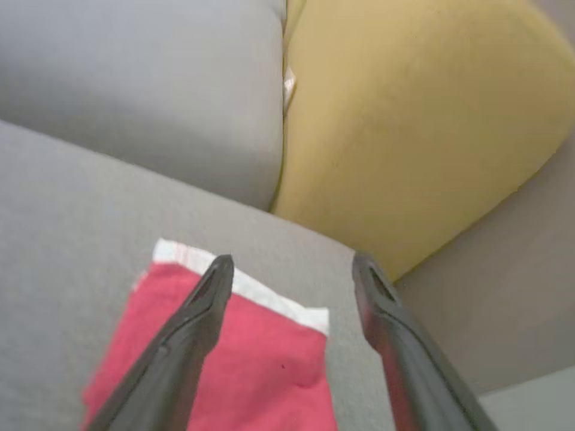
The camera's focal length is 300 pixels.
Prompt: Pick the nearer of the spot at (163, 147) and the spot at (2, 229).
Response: the spot at (2, 229)

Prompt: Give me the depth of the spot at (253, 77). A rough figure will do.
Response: I'd estimate 69cm.

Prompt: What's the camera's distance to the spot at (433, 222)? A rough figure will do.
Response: Depth: 49cm.

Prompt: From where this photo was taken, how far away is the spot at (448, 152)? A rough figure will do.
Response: 40cm, roughly.

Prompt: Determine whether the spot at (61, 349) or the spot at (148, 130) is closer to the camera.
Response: That would be the spot at (61, 349).

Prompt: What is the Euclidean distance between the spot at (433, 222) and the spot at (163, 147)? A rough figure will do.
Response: roughly 45cm

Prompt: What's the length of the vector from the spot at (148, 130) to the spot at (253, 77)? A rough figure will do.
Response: My estimate is 33cm.

